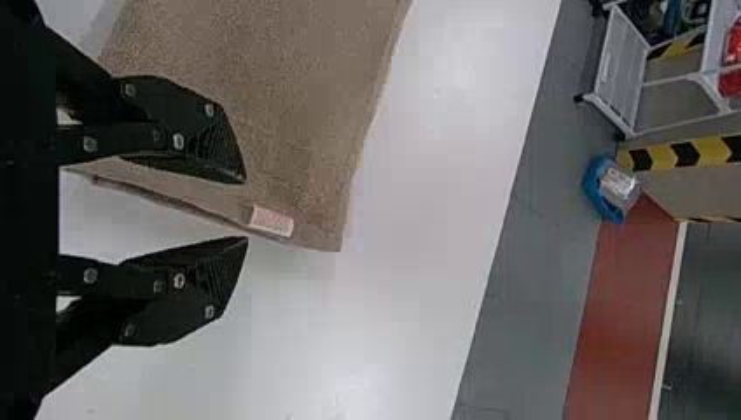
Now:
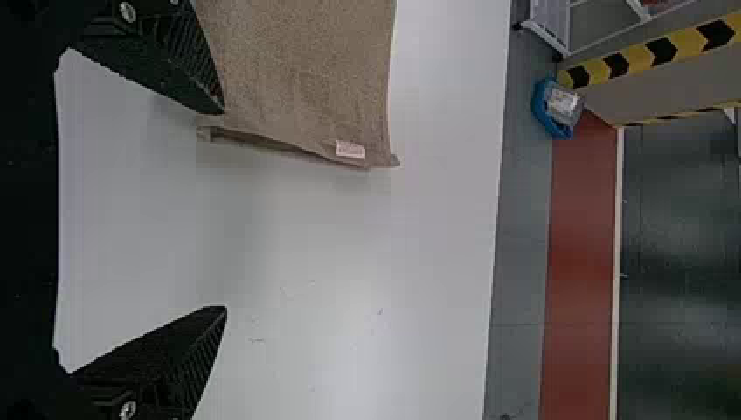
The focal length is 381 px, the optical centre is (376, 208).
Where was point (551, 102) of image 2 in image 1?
[605, 181]
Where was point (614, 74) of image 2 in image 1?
[681, 163]
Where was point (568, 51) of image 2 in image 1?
[633, 132]
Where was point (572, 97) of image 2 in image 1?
[629, 179]
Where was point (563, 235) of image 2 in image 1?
[598, 326]
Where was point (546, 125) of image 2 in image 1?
[596, 204]
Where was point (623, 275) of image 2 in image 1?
[665, 386]
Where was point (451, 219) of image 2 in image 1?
[410, 317]
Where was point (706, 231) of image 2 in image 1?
out of view
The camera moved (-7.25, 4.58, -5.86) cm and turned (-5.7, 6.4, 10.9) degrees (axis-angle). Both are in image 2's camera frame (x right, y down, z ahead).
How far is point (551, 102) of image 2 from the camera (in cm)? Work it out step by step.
Match in image 1: (605, 181)
Lens distortion: small
Corrected for the turn = (605, 181) rotated by (5.7, -6.4, -10.9) degrees = (542, 108)
Parallax in x = 542 − 551 = -9 px, too small to triangulate
Depth by eye ≈ 195.3 cm
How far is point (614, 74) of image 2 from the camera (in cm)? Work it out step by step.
Match in image 1: (681, 163)
Lens distortion: small
Corrected for the turn = (681, 163) rotated by (5.7, -6.4, -10.9) degrees = (607, 79)
Parallax in x = 607 − 614 = -7 px, too small to triangulate
Depth by eye ≈ 194.1 cm
